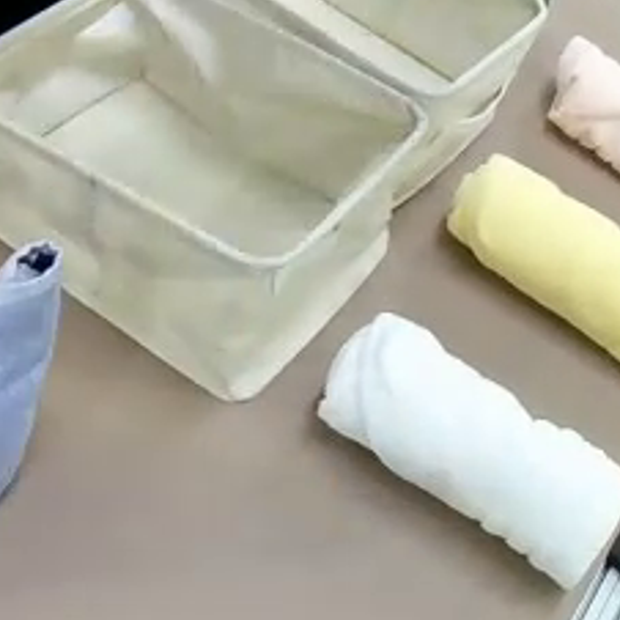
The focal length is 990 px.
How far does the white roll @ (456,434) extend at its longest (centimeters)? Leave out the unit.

21.0

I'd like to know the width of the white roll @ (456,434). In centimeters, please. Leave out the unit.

8.5

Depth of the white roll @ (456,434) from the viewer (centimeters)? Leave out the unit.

62.3

